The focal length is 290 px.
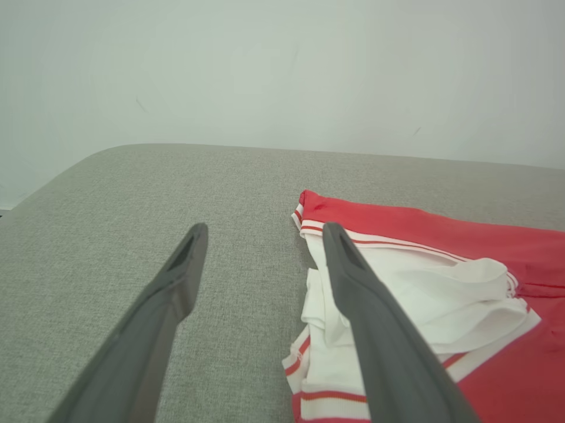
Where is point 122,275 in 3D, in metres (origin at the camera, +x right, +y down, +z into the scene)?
(-0.128, 0.051, 0.216)

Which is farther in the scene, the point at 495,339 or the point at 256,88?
the point at 256,88

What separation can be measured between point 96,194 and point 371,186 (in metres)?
0.328

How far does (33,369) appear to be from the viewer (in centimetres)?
15.5

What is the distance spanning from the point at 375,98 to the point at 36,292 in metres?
0.627

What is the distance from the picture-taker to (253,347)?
0.590 ft

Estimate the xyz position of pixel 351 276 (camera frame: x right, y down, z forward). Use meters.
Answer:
(0.020, 0.019, 0.085)

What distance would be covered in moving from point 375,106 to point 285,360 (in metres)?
0.568

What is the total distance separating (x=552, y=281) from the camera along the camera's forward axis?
22.4cm

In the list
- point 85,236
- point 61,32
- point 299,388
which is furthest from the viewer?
point 61,32

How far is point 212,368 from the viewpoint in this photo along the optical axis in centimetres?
16.7

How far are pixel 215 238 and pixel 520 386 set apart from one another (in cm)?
23.6

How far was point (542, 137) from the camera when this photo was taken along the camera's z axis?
25.25 inches

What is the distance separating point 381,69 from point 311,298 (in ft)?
1.781

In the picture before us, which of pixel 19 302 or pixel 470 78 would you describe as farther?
pixel 470 78

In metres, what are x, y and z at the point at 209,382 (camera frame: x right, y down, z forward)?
(-0.043, 0.102, 0.161)

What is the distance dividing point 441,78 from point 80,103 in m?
0.749

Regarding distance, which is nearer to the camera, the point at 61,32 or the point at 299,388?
the point at 299,388

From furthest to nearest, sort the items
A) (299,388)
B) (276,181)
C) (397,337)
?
(276,181), (299,388), (397,337)

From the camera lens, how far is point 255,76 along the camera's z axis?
57.6cm

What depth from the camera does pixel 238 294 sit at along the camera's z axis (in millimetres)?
209

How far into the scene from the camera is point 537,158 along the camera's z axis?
0.664 metres

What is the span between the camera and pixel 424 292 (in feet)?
0.650
